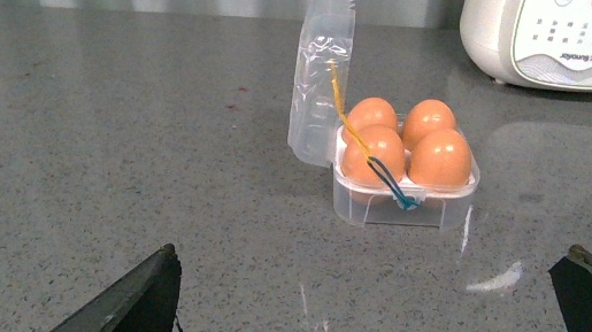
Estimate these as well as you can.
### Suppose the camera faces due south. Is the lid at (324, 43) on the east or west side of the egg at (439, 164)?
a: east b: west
a

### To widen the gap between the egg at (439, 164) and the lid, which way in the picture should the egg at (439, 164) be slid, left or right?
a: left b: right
b

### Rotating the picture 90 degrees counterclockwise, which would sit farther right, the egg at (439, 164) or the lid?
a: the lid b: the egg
b

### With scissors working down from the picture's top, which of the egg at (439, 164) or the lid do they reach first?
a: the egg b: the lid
b

